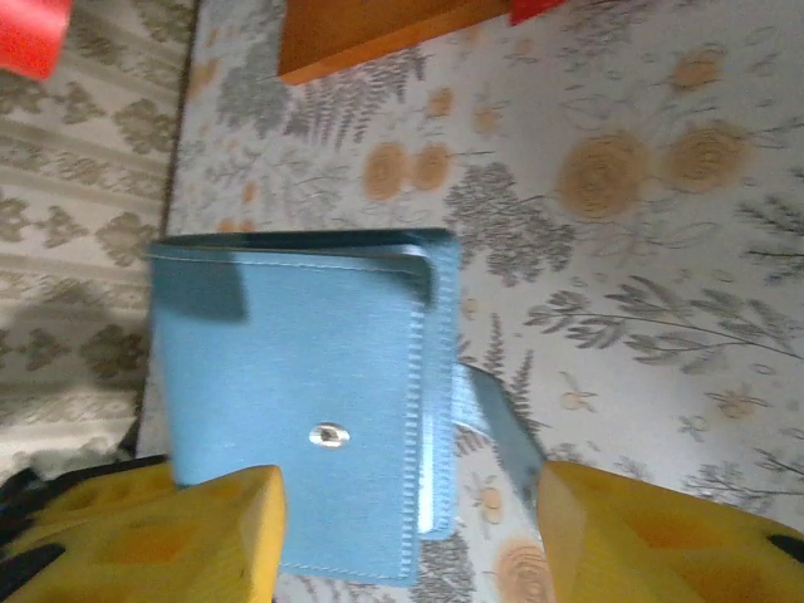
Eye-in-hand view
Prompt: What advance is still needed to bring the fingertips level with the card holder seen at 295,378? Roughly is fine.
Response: Around 3 centimetres.

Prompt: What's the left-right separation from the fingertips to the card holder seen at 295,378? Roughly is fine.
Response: 3 centimetres left.

